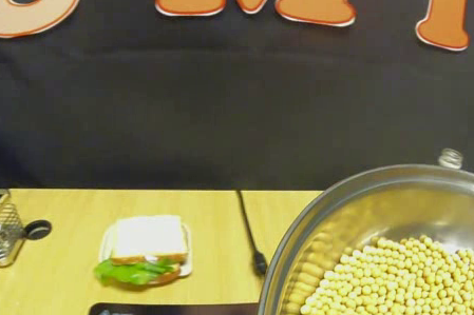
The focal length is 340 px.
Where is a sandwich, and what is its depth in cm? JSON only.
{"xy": [146, 256], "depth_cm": 46.2}
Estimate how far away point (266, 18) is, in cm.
50.9
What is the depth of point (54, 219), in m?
0.60
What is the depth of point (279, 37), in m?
0.53
